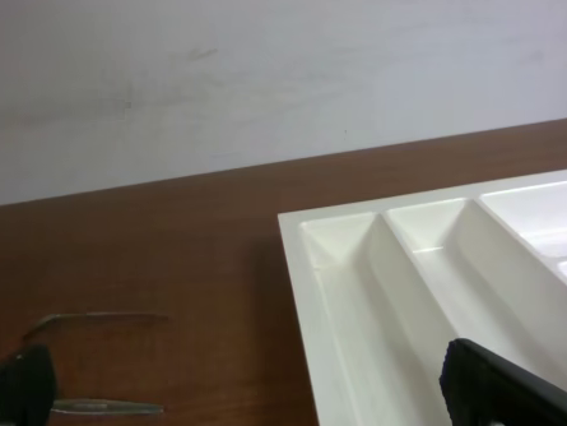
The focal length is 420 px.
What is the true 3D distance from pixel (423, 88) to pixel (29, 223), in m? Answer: 0.588 m
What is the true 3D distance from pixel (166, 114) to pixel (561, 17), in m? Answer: 0.547 m
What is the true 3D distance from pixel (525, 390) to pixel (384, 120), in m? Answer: 0.579 m
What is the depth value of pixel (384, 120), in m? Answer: 0.617 m
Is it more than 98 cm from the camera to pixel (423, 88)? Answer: no
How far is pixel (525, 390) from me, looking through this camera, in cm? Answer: 7.1 cm
